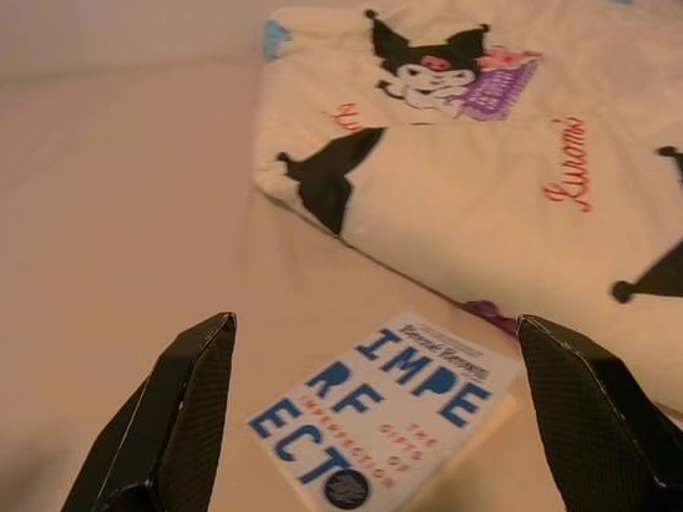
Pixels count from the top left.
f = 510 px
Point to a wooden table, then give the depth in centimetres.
Wooden table not visible.
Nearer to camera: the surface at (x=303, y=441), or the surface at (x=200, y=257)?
The surface at (x=303, y=441).
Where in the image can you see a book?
(x=385, y=424)
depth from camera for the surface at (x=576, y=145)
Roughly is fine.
53 centimetres.
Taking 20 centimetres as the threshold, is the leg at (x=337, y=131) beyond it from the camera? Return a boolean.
Not visible.
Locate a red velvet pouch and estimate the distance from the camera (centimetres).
No red velvet pouch in this image.
